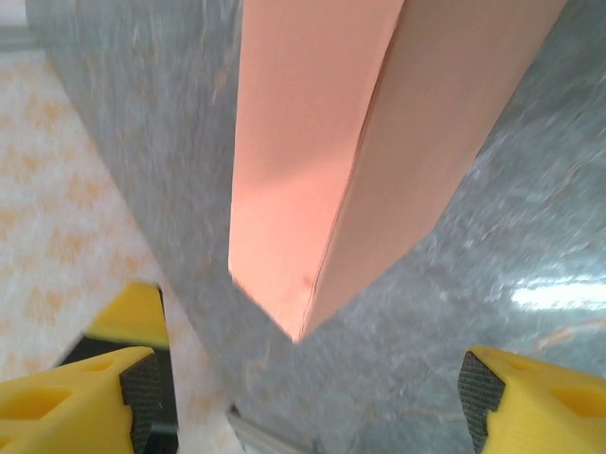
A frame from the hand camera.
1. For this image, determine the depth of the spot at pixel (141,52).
0.339 m
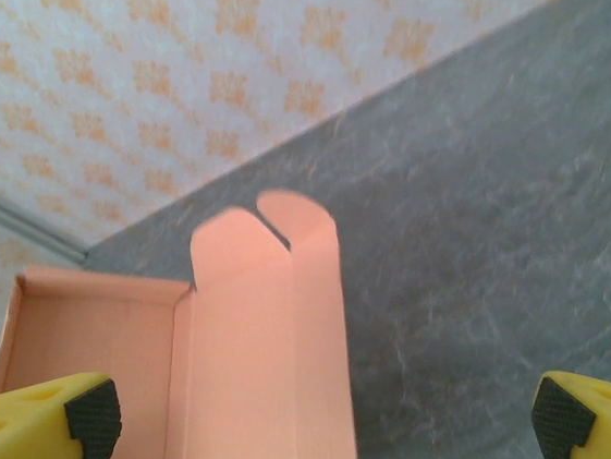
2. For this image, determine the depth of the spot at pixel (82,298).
0.283 m
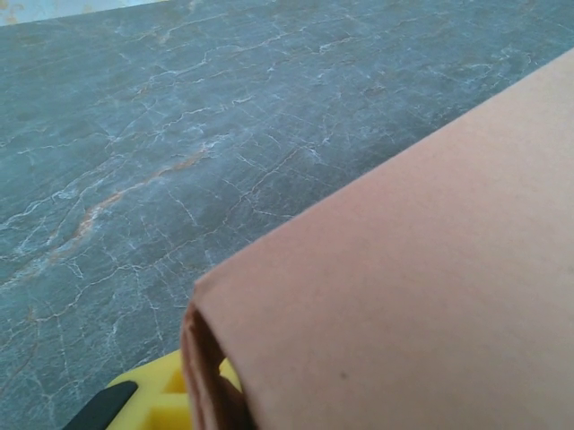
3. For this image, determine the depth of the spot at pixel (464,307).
0.077 m
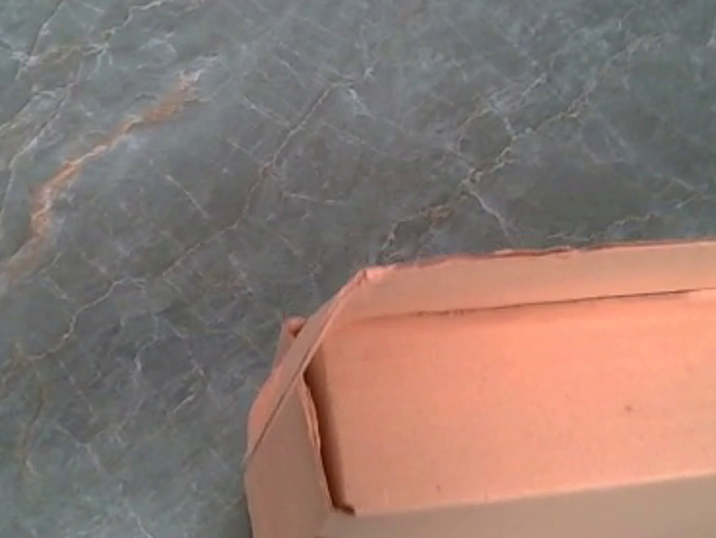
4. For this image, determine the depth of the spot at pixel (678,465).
0.150 m
